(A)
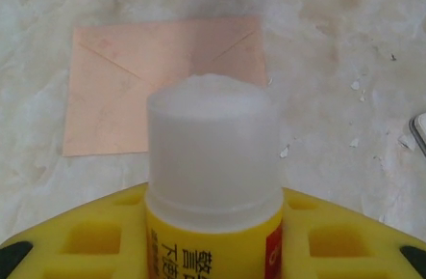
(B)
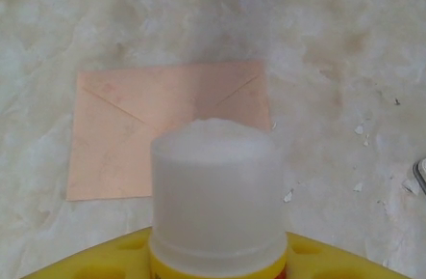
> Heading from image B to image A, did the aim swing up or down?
down
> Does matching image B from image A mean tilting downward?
no
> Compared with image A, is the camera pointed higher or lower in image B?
higher
